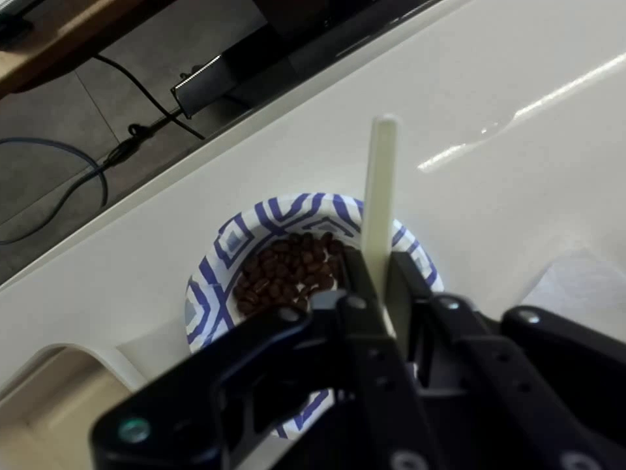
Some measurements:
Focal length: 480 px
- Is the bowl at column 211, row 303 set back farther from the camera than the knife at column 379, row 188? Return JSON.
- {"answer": true}
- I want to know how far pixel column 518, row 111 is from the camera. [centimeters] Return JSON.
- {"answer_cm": 27.5}
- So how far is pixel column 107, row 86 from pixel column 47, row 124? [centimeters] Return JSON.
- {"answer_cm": 19.0}
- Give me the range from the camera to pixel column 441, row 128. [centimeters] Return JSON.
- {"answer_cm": 28.0}
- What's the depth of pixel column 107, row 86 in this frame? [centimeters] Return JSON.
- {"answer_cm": 113.8}
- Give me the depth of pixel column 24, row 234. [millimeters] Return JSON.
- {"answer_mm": 1243}
